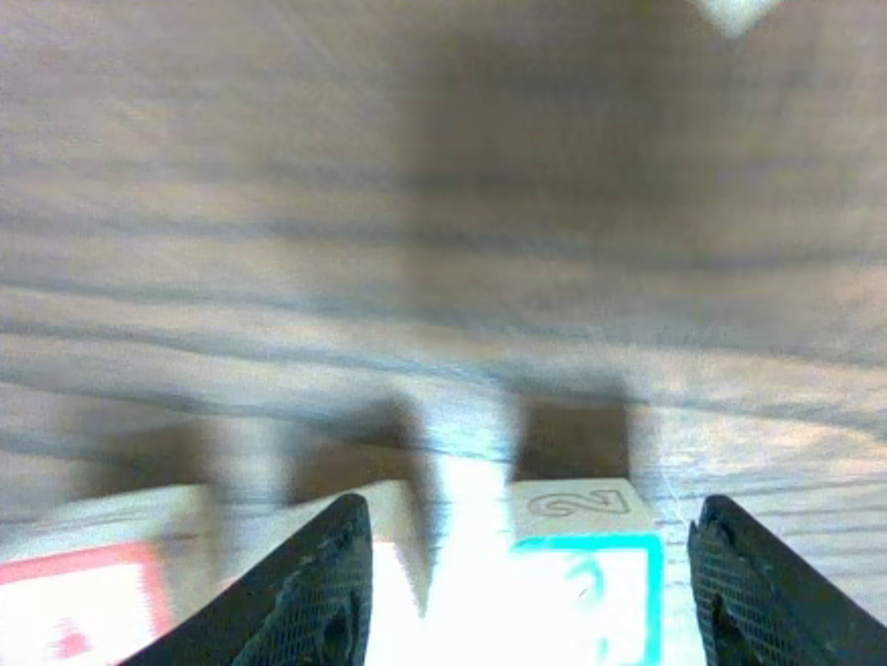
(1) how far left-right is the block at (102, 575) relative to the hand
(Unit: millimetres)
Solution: Left: 77 mm
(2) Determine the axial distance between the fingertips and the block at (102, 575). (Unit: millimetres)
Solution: 14 mm
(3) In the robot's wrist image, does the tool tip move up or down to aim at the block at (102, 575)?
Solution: Down
